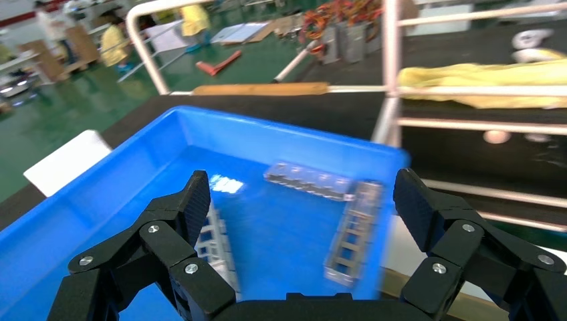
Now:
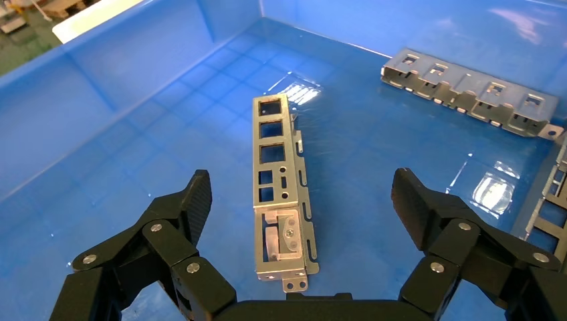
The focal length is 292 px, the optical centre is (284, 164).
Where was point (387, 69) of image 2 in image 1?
[268, 175]
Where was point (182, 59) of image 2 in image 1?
[137, 182]
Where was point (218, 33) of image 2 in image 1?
[160, 161]
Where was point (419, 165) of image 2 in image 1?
[289, 226]
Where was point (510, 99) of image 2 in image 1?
[330, 183]
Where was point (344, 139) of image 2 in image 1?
[248, 218]
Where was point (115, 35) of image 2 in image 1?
[95, 177]
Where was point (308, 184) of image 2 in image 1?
[229, 249]
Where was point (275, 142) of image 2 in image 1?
[206, 228]
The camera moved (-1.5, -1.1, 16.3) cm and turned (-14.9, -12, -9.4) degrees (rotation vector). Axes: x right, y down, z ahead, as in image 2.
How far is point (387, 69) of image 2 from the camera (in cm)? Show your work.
Same point in image 1: (268, 175)
Lens distortion: small
Without the rotation = (268, 175) rotated by (14.9, 12, 9.4) degrees = (335, 100)
Disparity in x = 335 - 387 = -52 px
Pixels from centre = 335 - 284 = 51 px
Depth = (focal length · move right - pixels from centre · move ahead) / disparity = (292 · (-1.5) - 51 · 16.3) / (-52) = (-438 - 831.3) / (-52) = -1269.3 / (-52) = 24.4 cm
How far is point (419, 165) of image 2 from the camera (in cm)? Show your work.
Same point in image 1: (289, 226)
Lens distortion: small
Without the rotation = (289, 226) rotated by (14.9, 12, 9.4) degrees = (347, 155)
Disparity in x = 347 - 419 = -72 px
Pixels from centre = 347 - 284 = 63 px
Depth = (focal length · move right - pixels from centre · move ahead) / disparity = (292 · (-1.5) - 63 · 16.3) / (-72) = (-438 - 1026.9) / (-72) = -1464.9 / (-72) = 20.3 cm
